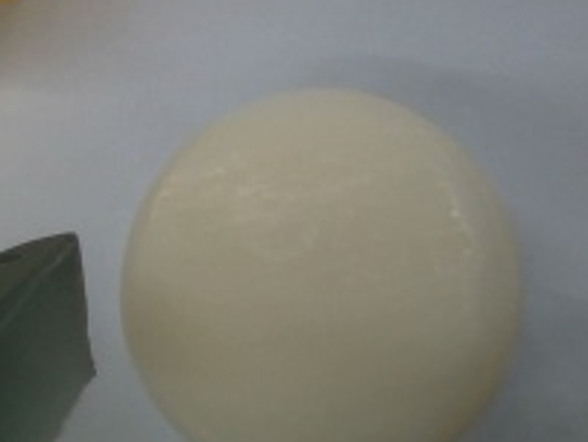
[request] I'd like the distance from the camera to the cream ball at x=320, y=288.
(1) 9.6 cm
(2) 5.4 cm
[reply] 1
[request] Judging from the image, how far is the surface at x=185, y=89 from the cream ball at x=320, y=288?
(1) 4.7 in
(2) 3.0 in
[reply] 2
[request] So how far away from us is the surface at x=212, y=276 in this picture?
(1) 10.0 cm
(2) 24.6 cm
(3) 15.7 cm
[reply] 1
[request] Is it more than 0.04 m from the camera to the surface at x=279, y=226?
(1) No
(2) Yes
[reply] 2
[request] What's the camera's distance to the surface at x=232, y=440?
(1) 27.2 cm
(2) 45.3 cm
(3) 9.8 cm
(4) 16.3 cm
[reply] 3
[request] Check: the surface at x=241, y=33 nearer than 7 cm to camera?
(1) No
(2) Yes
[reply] 1
